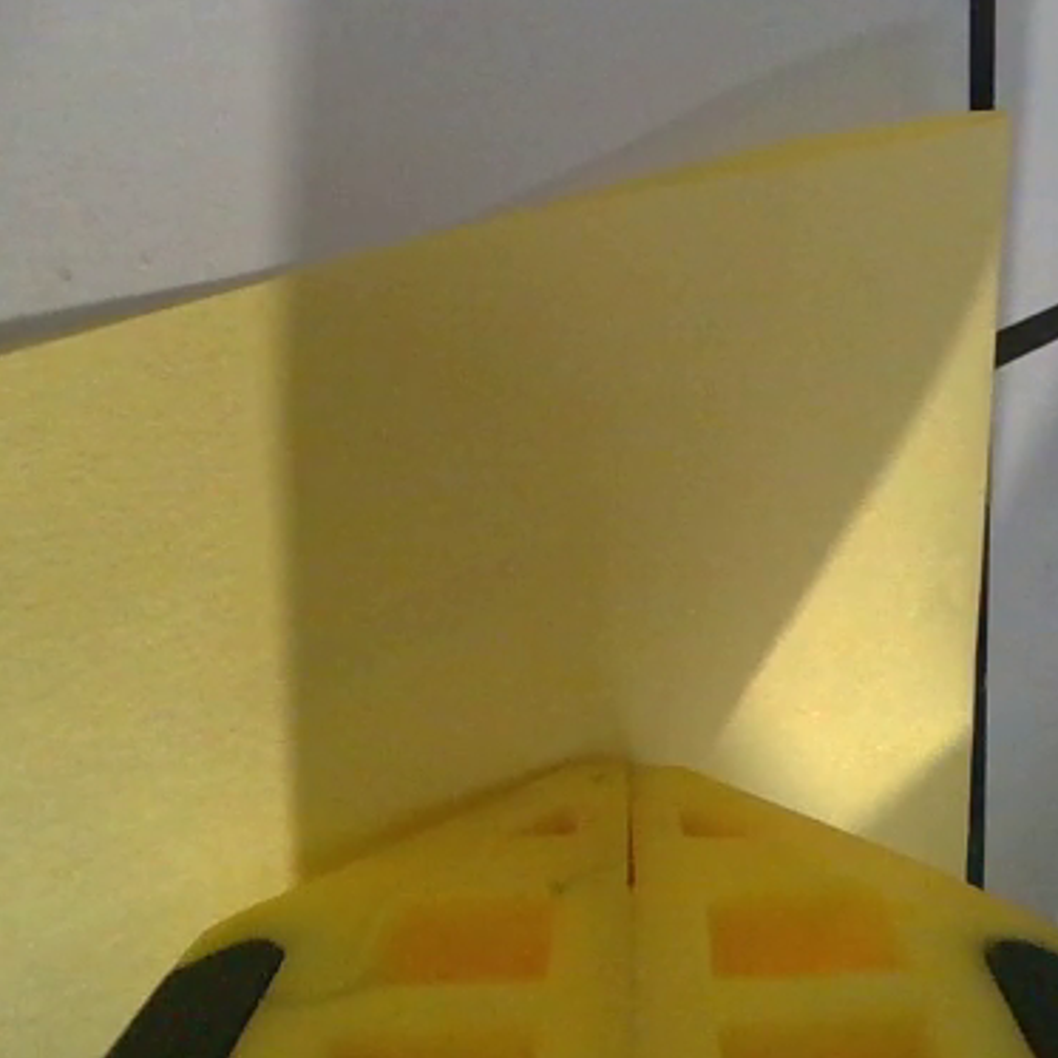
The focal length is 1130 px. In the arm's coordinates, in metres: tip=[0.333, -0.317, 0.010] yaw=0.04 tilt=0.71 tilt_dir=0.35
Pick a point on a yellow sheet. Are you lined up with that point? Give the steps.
Yellow sheet: at (114, 619)
Where the gripper would land if lowered vertically: (612, 818)
Gap right in the picture ≈ -0.037 m
Gap up in the picture ≈ 0.029 m
Picture right, in the arm's axes = (cos(yaw), sin(yaw)) = (cos(0.04), sin(0.04)) = (0.999, 0.040)
Picture up, in the arm's axes = (-sin(yaw), cos(yaw)) = (-0.040, 0.999)
Move = gap right × picture right + gap up × picture up = -0.037 × (0.999, 0.040) + 0.029 × (-0.040, 0.999) = (-0.038, 0.027) m
New position = tip + move = (0.333, -0.317) + (-0.038, 0.027) = (0.295, -0.290) m
Length of the move = √((-0.038)² + 0.027²) = 0.047 m
Lined up (within 0.02 m)? 0.047 ≥ 0.02, so no
